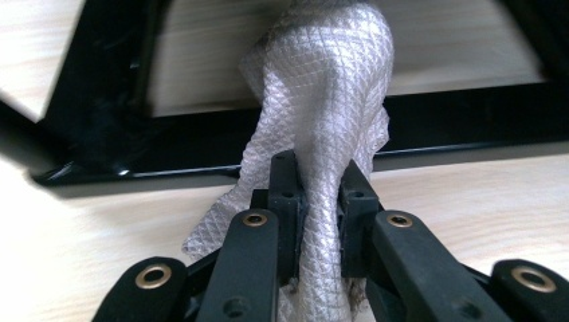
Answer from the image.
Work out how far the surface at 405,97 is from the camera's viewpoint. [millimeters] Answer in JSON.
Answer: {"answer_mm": 132}
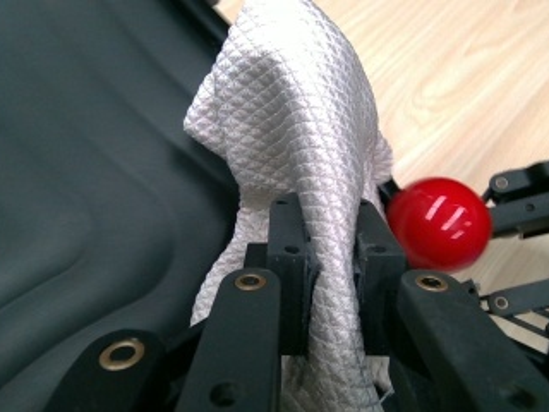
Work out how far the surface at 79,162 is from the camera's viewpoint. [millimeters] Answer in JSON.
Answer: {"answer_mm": 121}
